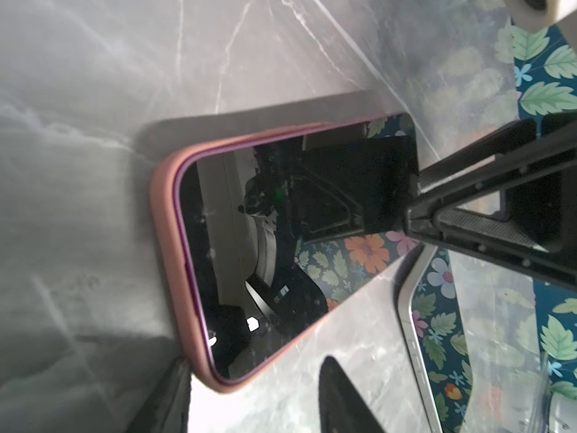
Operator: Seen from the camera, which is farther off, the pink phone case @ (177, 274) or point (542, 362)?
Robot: point (542, 362)
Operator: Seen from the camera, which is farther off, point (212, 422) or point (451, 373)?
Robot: point (451, 373)
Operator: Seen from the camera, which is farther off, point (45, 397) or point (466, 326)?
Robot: point (466, 326)
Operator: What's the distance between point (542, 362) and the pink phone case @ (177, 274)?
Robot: 75.3cm
